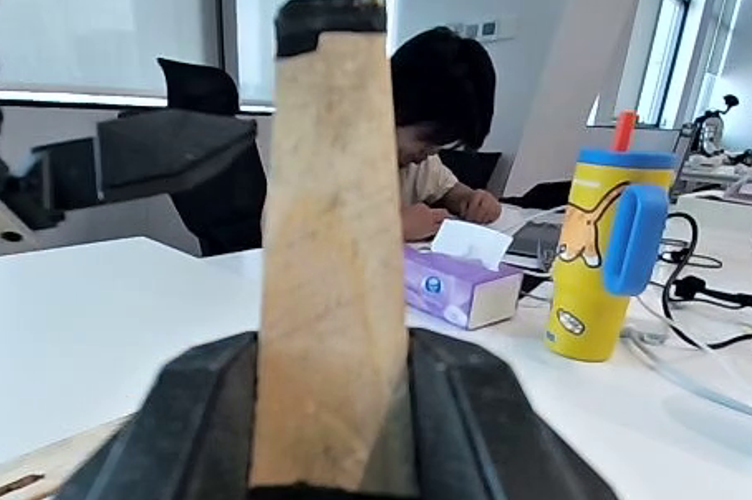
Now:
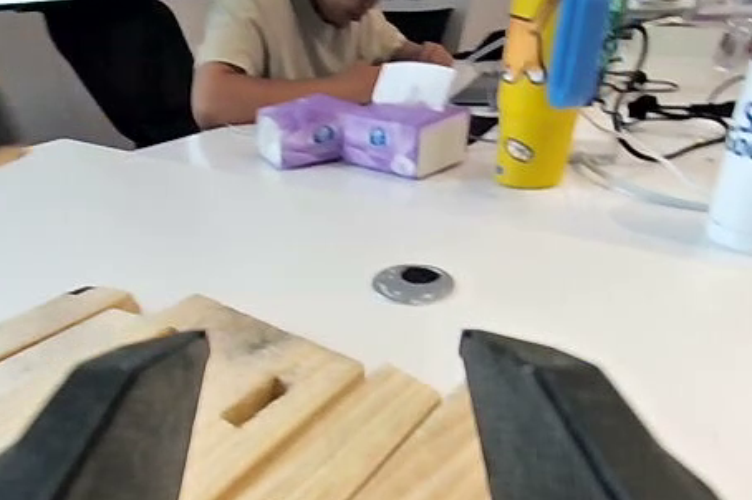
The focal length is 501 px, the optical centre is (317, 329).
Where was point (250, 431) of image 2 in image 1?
out of view
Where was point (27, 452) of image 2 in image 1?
on the gripper
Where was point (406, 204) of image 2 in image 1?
hidden
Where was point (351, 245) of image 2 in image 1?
hidden
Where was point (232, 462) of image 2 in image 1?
out of view
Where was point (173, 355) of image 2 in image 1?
on the gripper
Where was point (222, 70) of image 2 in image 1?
hidden
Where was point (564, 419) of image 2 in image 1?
on the gripper
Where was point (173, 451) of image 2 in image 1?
on the gripper
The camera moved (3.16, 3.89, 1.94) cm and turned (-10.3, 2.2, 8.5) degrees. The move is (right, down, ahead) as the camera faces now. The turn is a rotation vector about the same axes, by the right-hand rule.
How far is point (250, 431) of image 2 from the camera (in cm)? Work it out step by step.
In image 1: out of view, so can't triangulate
Depth by eye ≈ 21.1 cm
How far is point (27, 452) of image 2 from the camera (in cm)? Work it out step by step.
In image 1: it moves with the camera, so can't triangulate
Depth by eye ≈ 6.1 cm
